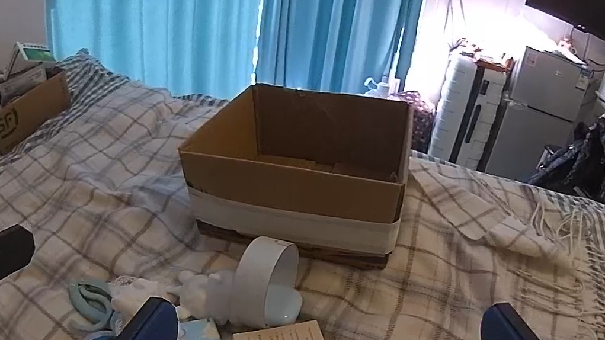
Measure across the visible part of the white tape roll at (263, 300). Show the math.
Actual size ~ 7.6 cm
Edge pixels: (263, 327), (274, 238)
Apparent size = sqrt((274 - 263)**2 + (327 - 238)**2) = 90 px
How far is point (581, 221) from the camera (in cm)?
47.5
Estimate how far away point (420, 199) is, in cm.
47.2
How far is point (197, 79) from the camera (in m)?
1.68
